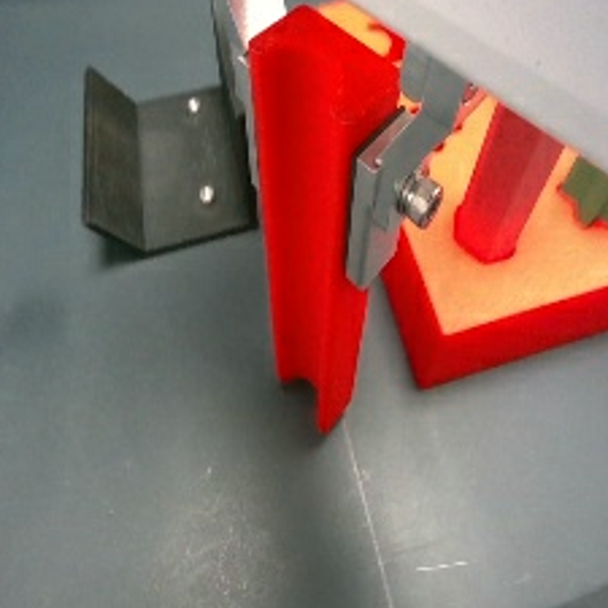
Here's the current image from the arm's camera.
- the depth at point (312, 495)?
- 8.7 inches
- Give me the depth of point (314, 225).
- 6.3 inches
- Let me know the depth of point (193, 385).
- 9.7 inches
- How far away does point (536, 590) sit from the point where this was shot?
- 8.1 inches
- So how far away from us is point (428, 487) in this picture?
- 8.8 inches
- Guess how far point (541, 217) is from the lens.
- 9.4 inches
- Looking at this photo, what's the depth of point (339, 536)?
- 8.4 inches
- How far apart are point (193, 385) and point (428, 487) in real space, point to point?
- 5.4 inches
